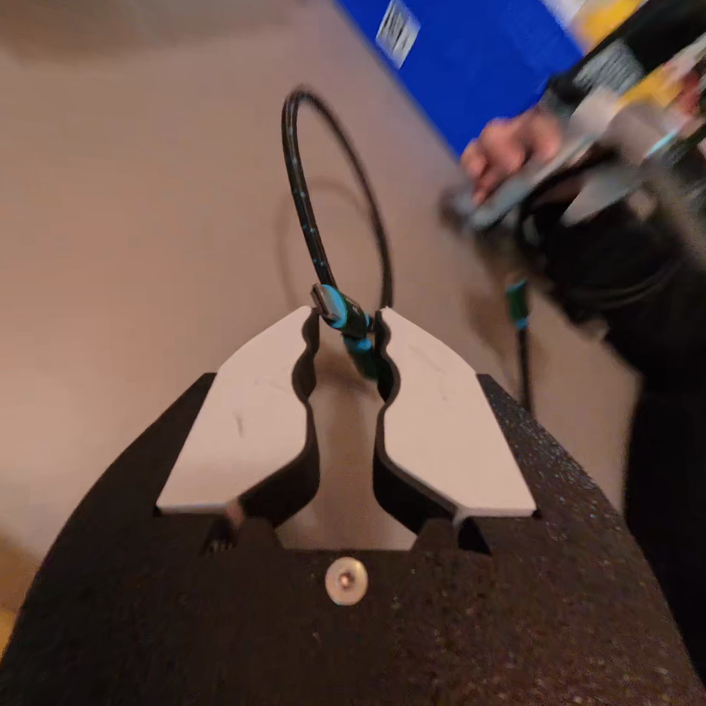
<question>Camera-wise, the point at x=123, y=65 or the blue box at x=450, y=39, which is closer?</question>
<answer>The point at x=123, y=65 is in front.</answer>
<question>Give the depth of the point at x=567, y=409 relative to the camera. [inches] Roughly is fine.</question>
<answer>That's 12 inches.</answer>
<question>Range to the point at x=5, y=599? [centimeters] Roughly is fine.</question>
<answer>It's about 12 centimeters away.</answer>
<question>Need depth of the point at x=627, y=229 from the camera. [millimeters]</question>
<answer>Approximately 321 millimeters.</answer>
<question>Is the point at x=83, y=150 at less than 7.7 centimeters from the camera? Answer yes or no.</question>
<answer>No</answer>
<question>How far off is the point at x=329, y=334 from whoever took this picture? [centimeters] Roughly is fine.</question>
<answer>Somewhere near 22 centimeters.</answer>
